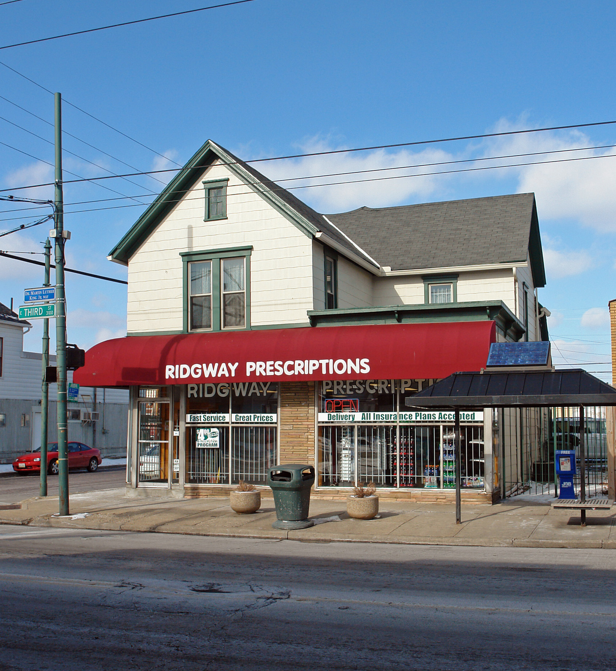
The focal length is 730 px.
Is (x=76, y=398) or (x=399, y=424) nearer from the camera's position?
(x=399, y=424)

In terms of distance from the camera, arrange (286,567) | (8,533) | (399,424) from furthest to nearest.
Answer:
(399,424), (8,533), (286,567)

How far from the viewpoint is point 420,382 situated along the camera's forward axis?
1758cm

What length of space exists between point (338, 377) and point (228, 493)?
183 inches

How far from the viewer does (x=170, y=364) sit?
1849 centimetres

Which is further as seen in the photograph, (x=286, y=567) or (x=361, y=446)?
(x=361, y=446)

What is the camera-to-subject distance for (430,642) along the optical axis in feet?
21.2

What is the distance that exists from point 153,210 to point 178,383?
16.7ft

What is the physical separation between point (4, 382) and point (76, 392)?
5.11m

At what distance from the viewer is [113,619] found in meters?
7.38

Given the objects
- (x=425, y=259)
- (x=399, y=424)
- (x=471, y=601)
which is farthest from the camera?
(x=425, y=259)

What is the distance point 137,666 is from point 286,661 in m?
1.22

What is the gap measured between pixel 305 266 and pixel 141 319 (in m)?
5.10

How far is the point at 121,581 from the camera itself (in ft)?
30.3

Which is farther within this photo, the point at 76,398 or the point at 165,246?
the point at 76,398

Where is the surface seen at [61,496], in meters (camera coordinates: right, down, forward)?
(-5.57, 3.63, 16.30)

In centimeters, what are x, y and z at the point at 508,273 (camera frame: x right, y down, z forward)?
(609, -187, 2210)

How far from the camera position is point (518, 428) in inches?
802

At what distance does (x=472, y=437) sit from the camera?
54.9 ft

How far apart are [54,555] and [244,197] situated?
1114 cm

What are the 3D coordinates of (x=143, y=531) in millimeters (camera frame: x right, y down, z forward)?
(-3314, 3944, 14516)

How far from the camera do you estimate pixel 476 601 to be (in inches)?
312

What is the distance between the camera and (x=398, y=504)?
661 inches
